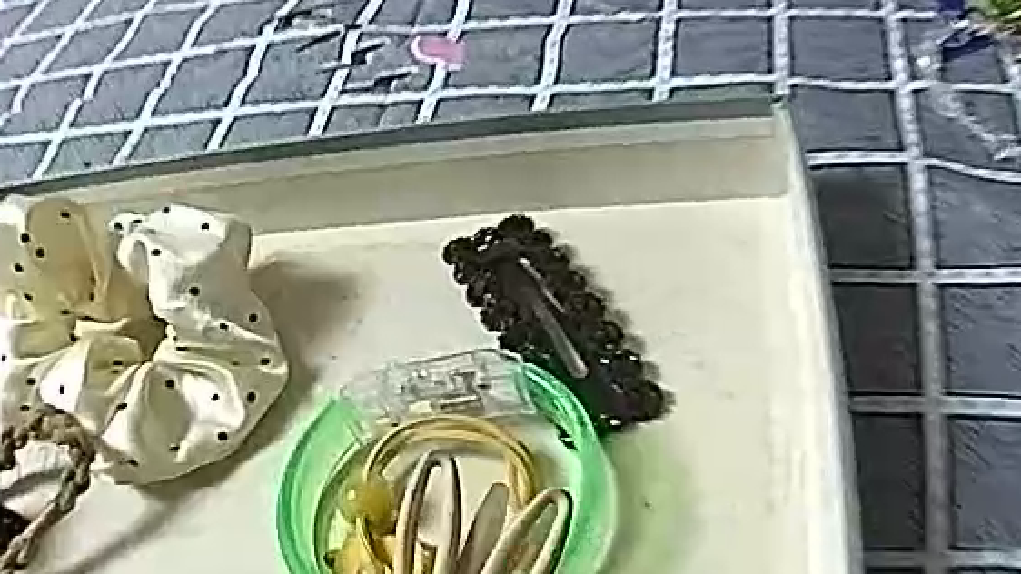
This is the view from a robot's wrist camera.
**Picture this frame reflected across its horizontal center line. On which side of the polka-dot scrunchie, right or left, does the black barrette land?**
right

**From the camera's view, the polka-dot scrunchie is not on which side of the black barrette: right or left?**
right

